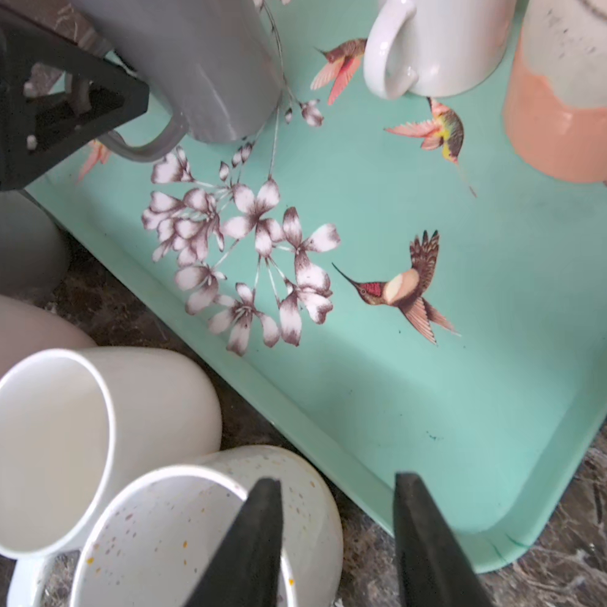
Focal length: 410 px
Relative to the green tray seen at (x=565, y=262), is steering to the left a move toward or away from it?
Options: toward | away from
away from
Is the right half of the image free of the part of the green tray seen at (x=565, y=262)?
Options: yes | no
no
